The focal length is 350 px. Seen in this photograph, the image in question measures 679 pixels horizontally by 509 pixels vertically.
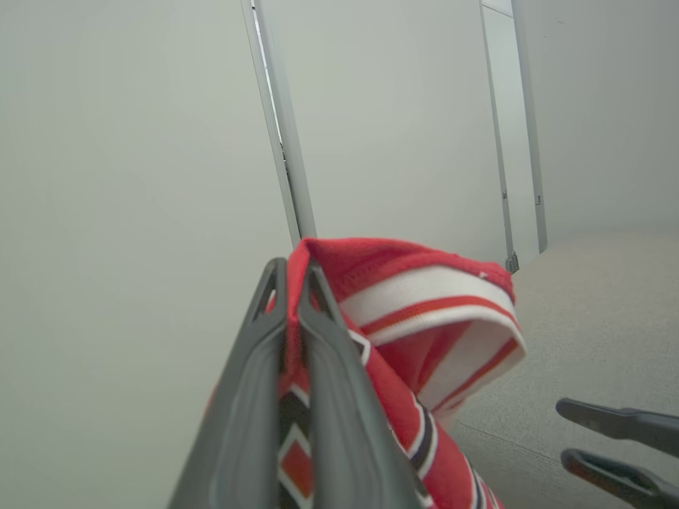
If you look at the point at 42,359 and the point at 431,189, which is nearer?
the point at 42,359

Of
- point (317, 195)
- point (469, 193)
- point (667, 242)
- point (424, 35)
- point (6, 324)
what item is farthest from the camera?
point (469, 193)

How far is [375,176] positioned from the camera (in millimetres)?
950

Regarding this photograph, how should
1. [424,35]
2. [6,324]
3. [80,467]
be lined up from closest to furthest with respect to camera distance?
1. [6,324]
2. [80,467]
3. [424,35]

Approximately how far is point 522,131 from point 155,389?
1.425 meters

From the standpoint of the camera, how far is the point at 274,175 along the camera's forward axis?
73.5cm

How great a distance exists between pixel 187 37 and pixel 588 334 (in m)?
0.854

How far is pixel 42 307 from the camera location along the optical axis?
453 mm

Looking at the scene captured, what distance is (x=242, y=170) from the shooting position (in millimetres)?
679

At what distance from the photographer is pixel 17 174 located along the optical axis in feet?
1.388

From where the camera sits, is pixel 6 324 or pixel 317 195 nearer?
pixel 6 324

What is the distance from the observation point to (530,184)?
4.485 ft

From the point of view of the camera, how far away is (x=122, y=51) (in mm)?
508

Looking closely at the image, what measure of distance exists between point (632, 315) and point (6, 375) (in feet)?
3.212

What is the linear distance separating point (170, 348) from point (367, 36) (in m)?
0.883

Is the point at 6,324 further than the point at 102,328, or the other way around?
the point at 102,328

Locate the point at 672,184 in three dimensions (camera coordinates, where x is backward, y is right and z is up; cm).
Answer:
(-108.6, 99.3, 20.8)

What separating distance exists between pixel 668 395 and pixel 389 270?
533mm

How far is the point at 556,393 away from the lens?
19.26 inches

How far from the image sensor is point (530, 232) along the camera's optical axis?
55.91 inches

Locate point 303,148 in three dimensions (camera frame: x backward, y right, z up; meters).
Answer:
(-0.785, -0.081, 0.245)

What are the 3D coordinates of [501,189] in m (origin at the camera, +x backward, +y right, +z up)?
(-1.428, 0.636, 0.257)

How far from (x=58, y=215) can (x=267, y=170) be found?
0.389 m
